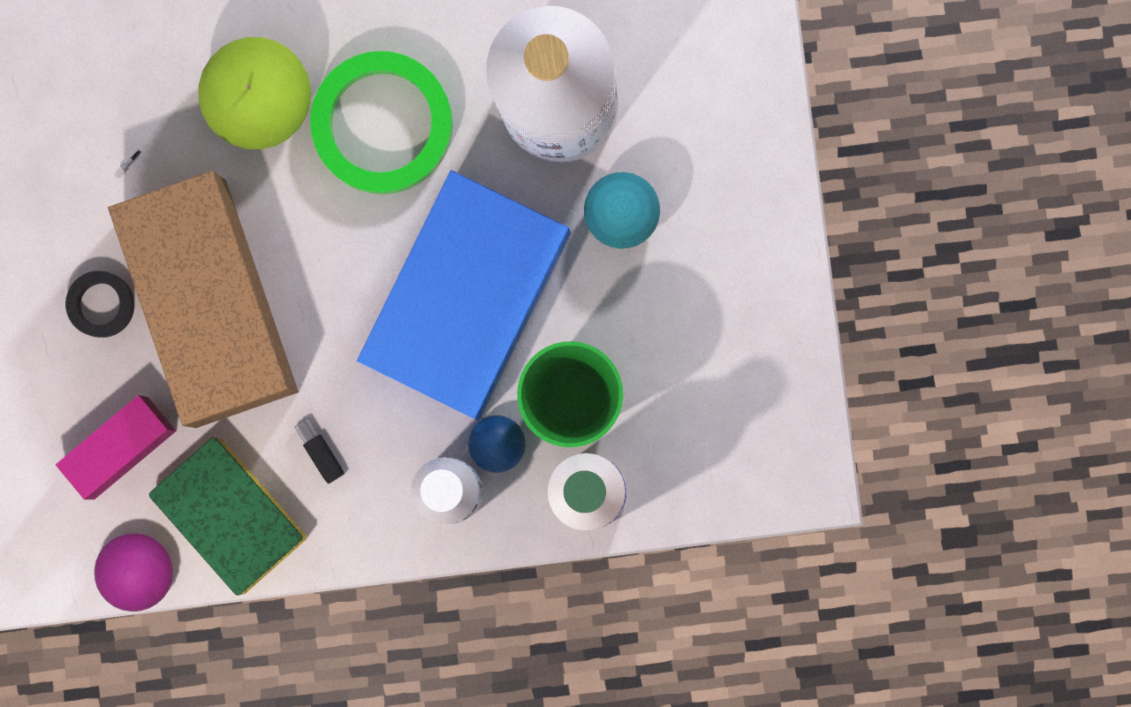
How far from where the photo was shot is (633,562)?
136.46 inches

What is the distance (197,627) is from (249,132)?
78.1cm

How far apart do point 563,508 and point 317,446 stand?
22.8 centimetres

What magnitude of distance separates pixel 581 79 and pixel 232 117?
32.7 centimetres

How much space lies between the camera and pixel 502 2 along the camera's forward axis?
2881mm

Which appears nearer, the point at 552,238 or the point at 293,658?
the point at 552,238

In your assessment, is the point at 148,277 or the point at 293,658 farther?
the point at 293,658

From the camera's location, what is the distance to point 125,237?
279.7 cm

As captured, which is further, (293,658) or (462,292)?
(293,658)

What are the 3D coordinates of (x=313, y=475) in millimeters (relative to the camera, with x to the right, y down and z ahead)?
(-189, 91, 2872)

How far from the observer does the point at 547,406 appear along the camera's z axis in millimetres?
2865

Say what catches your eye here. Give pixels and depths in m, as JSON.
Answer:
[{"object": "block", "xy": [116, 447], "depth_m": 2.823}, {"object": "ball", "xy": [497, 444], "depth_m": 2.826}]

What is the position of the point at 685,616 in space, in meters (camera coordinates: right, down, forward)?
(0.108, 0.237, 3.463)

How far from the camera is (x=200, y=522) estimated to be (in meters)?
2.836

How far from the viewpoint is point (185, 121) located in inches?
113.57

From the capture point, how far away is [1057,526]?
345.6 centimetres

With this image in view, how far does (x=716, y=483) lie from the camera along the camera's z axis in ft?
9.393

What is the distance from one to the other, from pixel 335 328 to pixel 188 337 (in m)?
0.131
